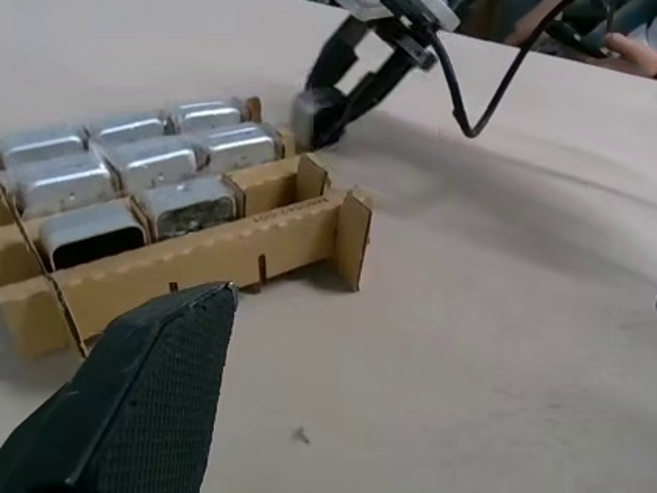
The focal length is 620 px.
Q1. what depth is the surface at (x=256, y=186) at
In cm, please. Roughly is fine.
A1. 33 cm

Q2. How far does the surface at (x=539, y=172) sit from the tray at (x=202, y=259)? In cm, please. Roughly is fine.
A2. 27 cm

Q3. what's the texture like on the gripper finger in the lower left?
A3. it has a fine, grid-like textured surface on its side.

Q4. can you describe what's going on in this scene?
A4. a cardboard divider holding several shiny metal pieces sits on a pale, flat surface. another robot gripper is reaching down near the far end of the cardboard, and a dark gripper finger pokes in from the lower left. part of a person's hand or arm seems to be visible in the top right corner.

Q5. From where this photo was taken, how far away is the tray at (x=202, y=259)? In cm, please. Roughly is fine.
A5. 28 cm

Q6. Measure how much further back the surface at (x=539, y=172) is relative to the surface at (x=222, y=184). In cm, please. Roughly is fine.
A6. 12 cm

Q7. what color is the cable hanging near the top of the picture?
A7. the cable is black.

